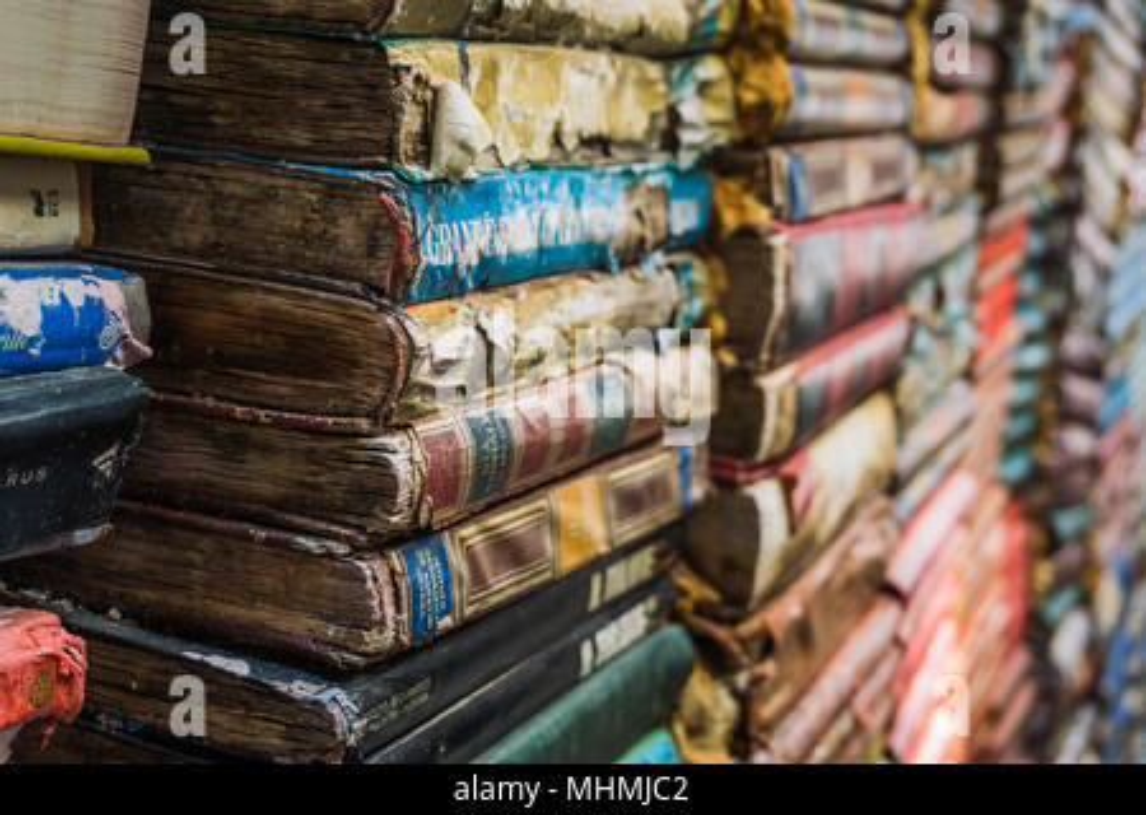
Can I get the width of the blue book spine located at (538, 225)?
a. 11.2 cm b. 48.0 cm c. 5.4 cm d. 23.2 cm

c

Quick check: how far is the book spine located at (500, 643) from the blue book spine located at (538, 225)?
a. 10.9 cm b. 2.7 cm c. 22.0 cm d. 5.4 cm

c

